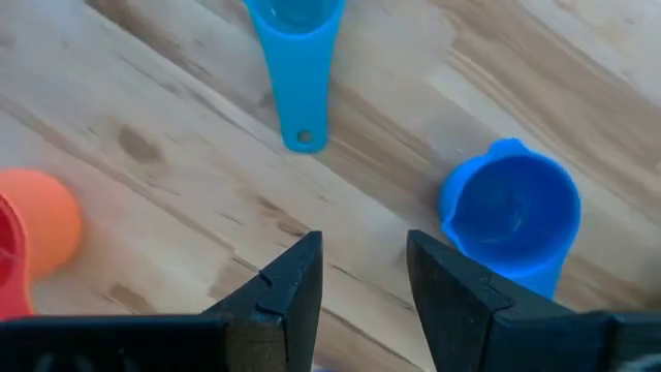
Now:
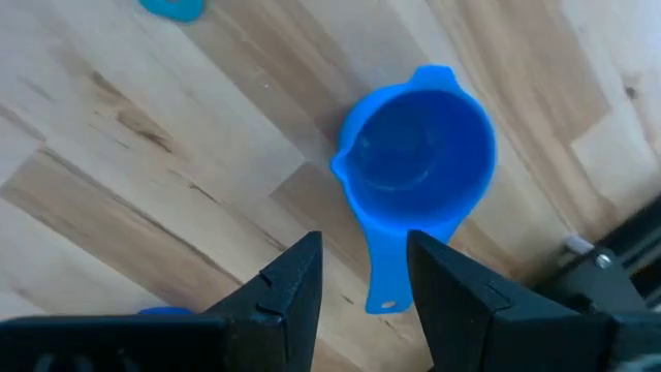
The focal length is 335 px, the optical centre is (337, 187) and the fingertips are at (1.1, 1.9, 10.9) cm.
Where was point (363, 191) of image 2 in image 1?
[472, 245]
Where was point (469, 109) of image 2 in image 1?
[544, 165]
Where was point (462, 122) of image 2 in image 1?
[540, 176]
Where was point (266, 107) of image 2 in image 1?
[379, 197]
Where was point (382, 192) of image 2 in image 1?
[488, 245]
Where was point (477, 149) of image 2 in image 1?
[559, 195]
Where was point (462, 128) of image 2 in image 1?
[545, 182]
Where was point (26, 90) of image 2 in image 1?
[223, 219]
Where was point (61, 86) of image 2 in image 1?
[242, 212]
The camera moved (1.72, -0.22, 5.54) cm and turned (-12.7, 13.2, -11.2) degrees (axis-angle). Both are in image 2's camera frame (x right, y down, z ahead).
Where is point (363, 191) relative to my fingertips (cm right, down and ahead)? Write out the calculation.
Same point in image 1: (472, 245)
Lens distortion: small, but the shift is too small to rely on once the turn is undone
Depth ≈ 18.3 cm
Right of the camera = (x − centre x) × depth / focal length = (363 − 337) × 18.3 / 335 = 1.4 cm
Down from the camera = (y − centre y) × depth / focal length = (191 − 187) × 18.3 / 335 = 0.2 cm
From the fingertips = (right, down, depth) − fingertips = (1.4, 0.2, 18.3) − (1.1, 1.9, 10.9) = (0.3, -1.7, 7.4) cm
Would the fingertips close on that exact spot? no
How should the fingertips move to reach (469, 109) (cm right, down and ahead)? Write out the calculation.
Same point in image 1: (544, 165)
Lens distortion: small
Corrected for the turn = (544, 165) rotated by (12.7, -13.2, 11.2) degrees = (460, 126)
Parallax in y = 126 − 109 = 17 px
Pixels from centre = 126 − 187 = -61 px
Depth = (focal length × move down − pixels from centre × move ahead) / parallax = (335 × (-0.22) − (-61) × 5.54) / 17 = (-73.7 − (-337.94)) / 17 = 264.24 / 17 = 15.5 cm
Right of the camera = (x − centre x) × depth / focal length = (469 − 337) × 15.5 / 335 = 6.1 cm
Down from the camera = (y − centre y) × depth / focal length = (109 − 187) × 15.5 / 335 = -3.6 cm
From the fingertips = (right, down, depth) − fingertips = (6.1, -3.6, 15.5) − (1.1, 1.9, 10.9) = (5.0, -5.5, 4.6) cm
Would the fingertips close on that exact spot? no
